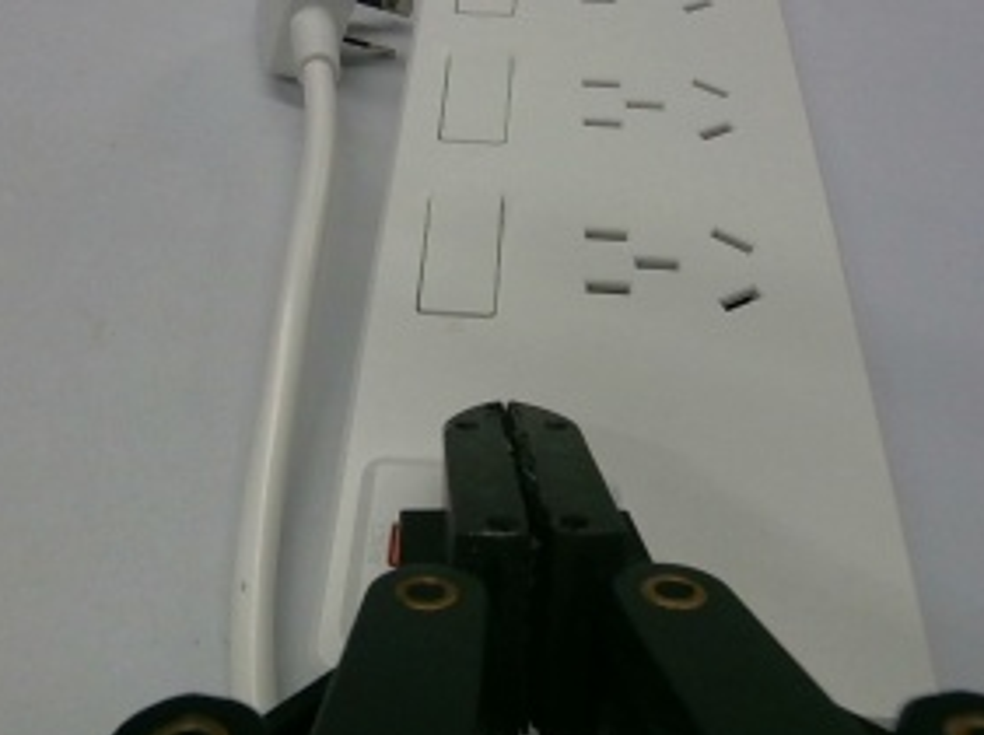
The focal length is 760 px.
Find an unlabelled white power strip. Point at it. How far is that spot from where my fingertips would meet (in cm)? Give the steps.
Where the fingertips would meet: at (496, 463), depth ≈ 11.2 cm
Unlabelled white power strip: at (611, 281), depth ≈ 13.4 cm
Ahead = object depth − fingertip depth = 13.4 − 11.2 = 2.2 cm
Right of the fingertips ≈ 2.2 cm
Down from the fingertips ≈ -3.1 cm
Distance = √(ahead² + right² + down²) = √(2.2² + 2.2² + (-3.1)²) = 4.4 cm
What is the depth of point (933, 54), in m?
0.205
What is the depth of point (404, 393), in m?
0.123
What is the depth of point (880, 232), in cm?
17.3
